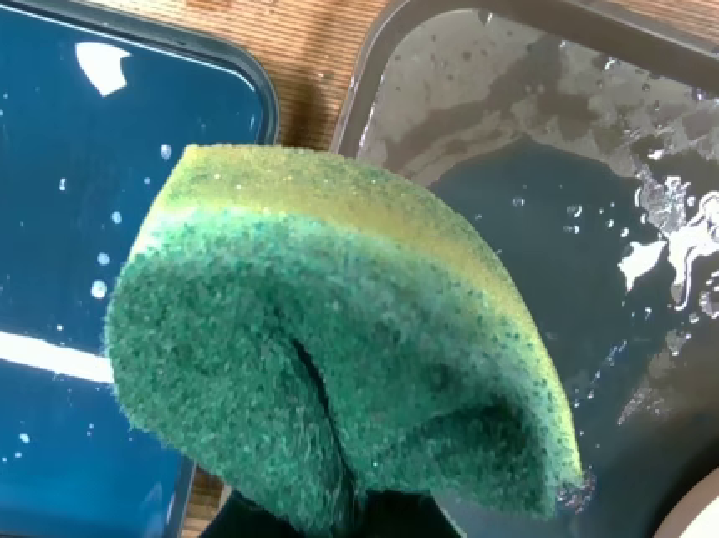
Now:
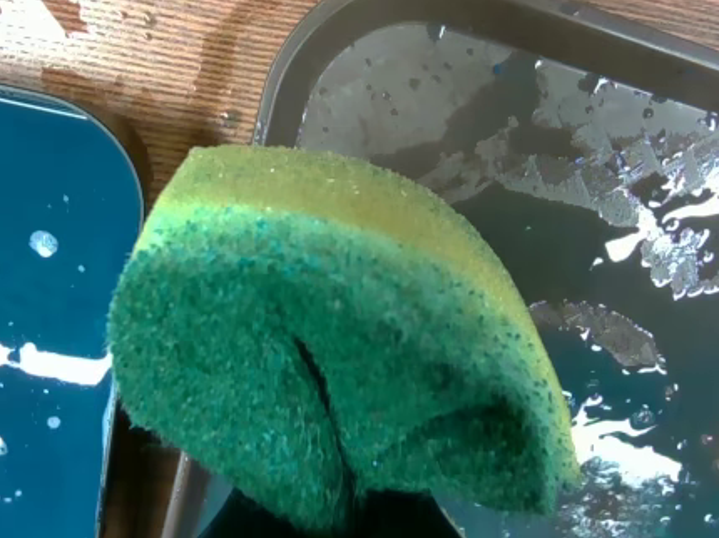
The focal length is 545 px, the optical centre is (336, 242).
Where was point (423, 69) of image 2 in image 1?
[474, 45]
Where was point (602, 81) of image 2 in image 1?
[611, 60]
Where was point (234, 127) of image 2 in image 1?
[328, 84]
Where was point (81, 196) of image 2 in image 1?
[211, 130]
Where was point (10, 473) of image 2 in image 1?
hidden
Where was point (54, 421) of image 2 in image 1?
hidden
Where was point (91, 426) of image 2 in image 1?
hidden
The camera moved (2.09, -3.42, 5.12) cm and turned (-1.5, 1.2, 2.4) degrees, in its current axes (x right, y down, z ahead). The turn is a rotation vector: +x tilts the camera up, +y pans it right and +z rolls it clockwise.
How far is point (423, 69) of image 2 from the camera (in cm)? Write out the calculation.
Same point in image 1: (474, 45)
Lens distortion: small
With the camera's turn undone = (474, 45) rotated by (1.5, -1.2, -2.4) degrees = (455, 24)
Disparity in y = 24 − 69 = -45 px
Pixels from centre = 24 − 242 = -218 px
Depth = (focal length × move down − pixels from centre × move ahead) ÷ disparity = (545 × (-3.42) − (-218) × 5.12) ÷ (-45) = (-1863.9 − (-1116.16)) ÷ (-45) = -747.74 ÷ (-45) = 16.6 cm
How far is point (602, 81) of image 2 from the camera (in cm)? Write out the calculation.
Same point in image 1: (611, 60)
Lens distortion: small
With the camera's turn undone = (611, 60) rotated by (1.5, -1.2, -2.4) degrees = (591, 35)
Disparity in y = 35 − 81 = -46 px
Pixels from centre = 35 − 242 = -207 px
Depth = (focal length × move down − pixels from centre × move ahead) ÷ disparity = (545 × (-3.42) − (-207) × 5.12) ÷ (-46) = (-1863.9 − (-1059.84)) ÷ (-46) = -804.06 ÷ (-46) = 17.5 cm
